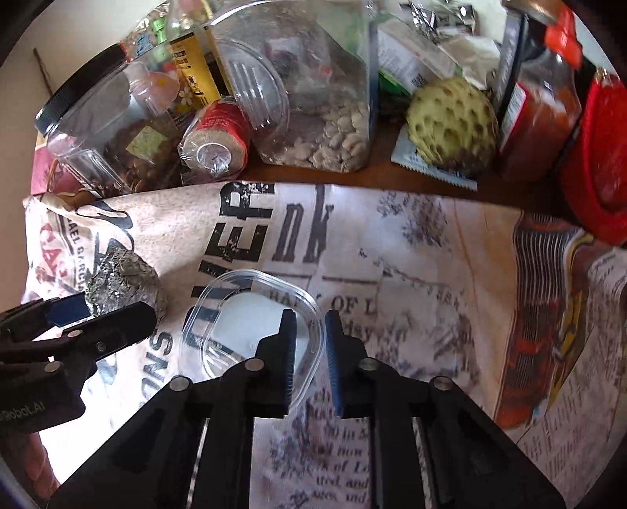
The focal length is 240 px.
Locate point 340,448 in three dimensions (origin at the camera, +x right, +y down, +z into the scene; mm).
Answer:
(17, 97, 95)

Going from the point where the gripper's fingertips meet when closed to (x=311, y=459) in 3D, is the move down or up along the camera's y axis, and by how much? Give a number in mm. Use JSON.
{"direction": "down", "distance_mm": 68}

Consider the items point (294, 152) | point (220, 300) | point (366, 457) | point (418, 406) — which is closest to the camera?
point (418, 406)

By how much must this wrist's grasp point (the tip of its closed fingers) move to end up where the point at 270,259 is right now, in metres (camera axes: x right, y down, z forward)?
(-0.023, -0.036, 0.017)

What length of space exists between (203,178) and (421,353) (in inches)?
7.47

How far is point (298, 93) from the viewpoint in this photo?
12.4 centimetres

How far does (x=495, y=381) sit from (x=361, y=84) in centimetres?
19.3

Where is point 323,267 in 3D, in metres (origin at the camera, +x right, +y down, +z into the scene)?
(0.010, 0.005, 0.139)

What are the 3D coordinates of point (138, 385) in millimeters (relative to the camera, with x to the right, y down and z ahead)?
(-118, 90, 122)

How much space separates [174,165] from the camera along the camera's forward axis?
172 millimetres

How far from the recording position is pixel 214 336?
131 mm

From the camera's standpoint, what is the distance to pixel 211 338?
0.428 ft

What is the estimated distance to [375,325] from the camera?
0.396 ft

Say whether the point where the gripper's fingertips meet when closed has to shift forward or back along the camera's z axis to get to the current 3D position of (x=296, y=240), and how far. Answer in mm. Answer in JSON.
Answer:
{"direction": "forward", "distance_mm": 20}

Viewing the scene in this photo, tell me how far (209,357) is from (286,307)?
5.6cm

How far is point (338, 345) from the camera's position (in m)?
0.089

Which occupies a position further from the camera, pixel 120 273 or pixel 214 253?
pixel 214 253

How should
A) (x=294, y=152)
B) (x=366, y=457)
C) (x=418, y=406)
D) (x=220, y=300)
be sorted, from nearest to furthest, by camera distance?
(x=418, y=406), (x=366, y=457), (x=220, y=300), (x=294, y=152)

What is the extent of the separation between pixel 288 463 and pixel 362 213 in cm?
15.4

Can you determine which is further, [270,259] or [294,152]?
[294,152]

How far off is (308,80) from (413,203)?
10.1cm

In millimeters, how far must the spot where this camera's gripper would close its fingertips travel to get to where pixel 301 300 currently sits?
14

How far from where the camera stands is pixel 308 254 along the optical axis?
144mm

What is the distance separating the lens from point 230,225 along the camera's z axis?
16.2cm

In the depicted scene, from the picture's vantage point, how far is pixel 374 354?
0.374ft

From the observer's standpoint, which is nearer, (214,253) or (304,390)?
(304,390)

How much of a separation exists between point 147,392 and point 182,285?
0.271 feet
